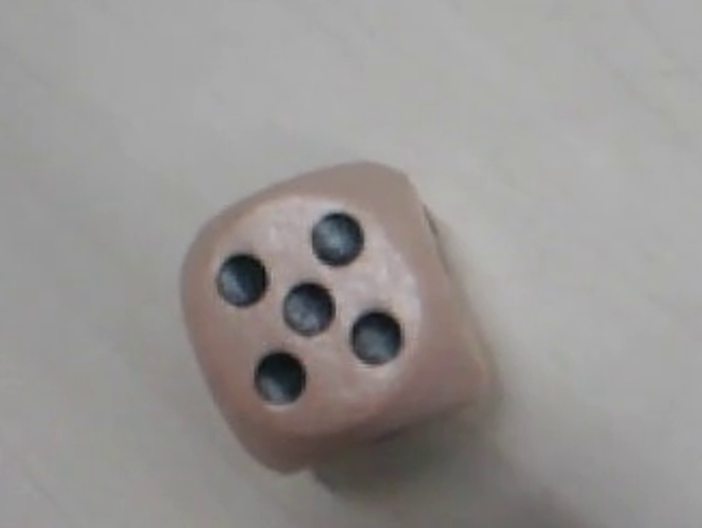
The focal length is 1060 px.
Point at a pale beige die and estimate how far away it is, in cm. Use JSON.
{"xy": [388, 363], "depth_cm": 11.3}
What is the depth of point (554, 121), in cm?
13.8
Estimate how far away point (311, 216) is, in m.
0.115
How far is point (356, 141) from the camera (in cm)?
14.2
